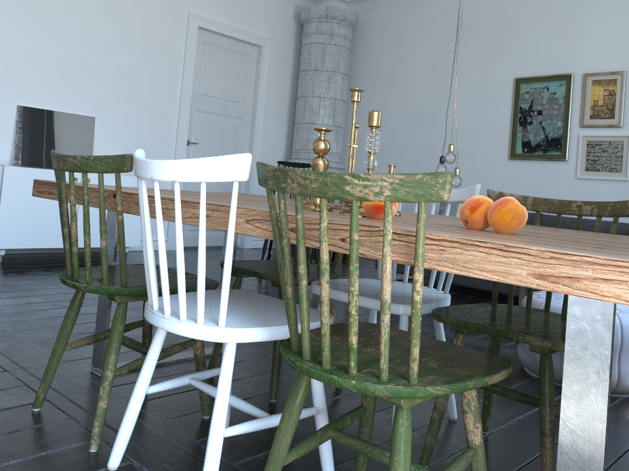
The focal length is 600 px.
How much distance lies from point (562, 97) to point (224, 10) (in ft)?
11.8

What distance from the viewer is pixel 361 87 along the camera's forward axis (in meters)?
7.09

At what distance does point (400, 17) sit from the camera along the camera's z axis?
264 inches

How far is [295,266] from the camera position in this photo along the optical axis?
8.30ft

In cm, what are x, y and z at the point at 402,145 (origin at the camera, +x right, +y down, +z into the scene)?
(100, -102, 671)

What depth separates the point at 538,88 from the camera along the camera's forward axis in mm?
5667

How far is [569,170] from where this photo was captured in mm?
5506

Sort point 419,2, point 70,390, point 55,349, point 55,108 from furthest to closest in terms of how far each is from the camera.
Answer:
1. point 419,2
2. point 55,108
3. point 70,390
4. point 55,349

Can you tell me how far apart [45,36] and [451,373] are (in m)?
4.91

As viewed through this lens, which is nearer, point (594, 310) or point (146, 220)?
point (594, 310)

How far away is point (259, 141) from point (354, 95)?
4.99 m

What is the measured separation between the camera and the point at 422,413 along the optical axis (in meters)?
2.26

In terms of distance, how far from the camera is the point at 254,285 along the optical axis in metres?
4.54

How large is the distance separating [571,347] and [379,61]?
20.3 ft

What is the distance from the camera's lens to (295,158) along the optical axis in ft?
22.9

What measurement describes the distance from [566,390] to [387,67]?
6.11 metres

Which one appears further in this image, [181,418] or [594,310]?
[181,418]

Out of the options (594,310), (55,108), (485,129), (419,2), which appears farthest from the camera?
(419,2)

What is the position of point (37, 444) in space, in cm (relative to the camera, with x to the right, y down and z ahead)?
(-77, 58, 173)

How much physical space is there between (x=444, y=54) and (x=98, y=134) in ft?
12.1

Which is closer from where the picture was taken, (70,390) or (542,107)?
(70,390)

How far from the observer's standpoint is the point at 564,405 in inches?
46.2

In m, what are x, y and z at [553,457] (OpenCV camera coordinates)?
(0.61, 0.56, 1.61)
